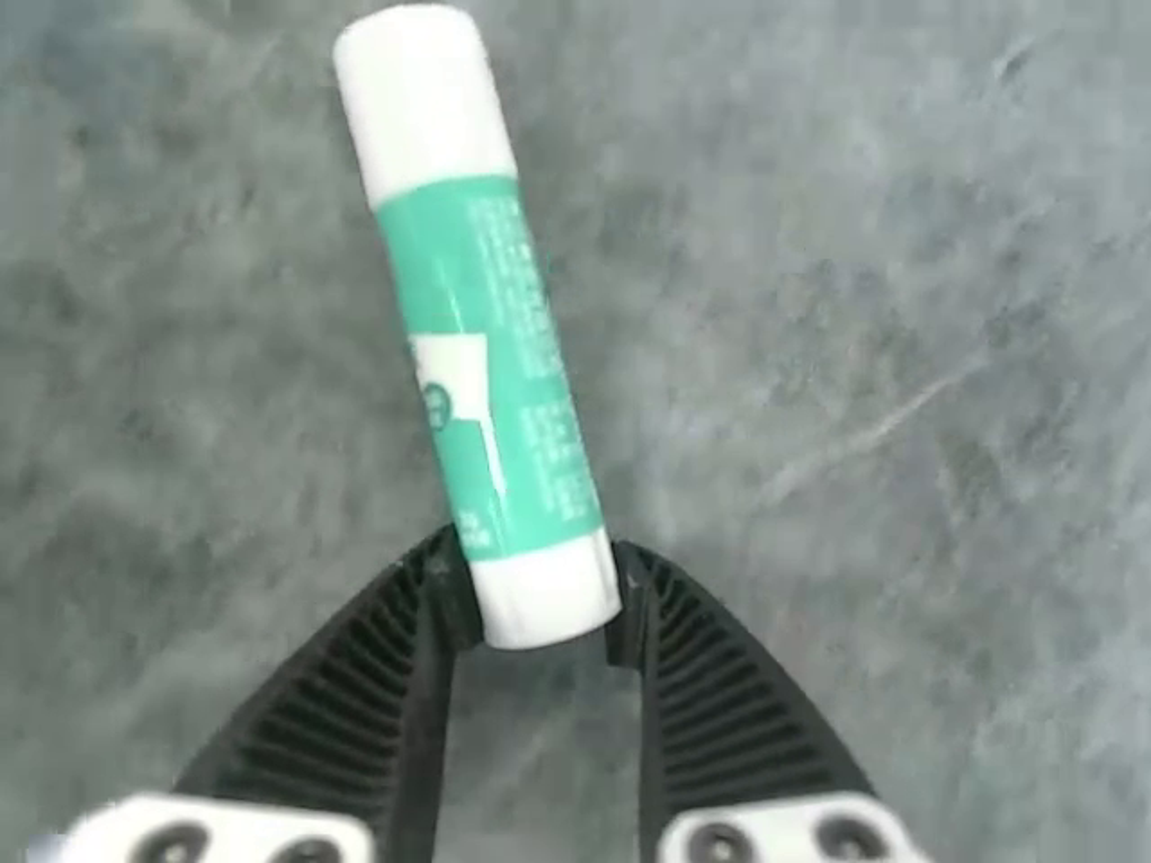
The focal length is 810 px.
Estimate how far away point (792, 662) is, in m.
0.130
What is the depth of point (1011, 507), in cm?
13.5
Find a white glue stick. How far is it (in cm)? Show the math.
Location: (418, 88)
Opposite edges: (411, 340), (547, 306)
Size in the image = √((547 - 411)² + (340 - 306)²) = 140 px
Real size ≈ 1.9 cm
Depth = focal length × real size / size in the image = 810 × 1.9 / 140 = 11.0 cm
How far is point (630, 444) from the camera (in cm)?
12.5
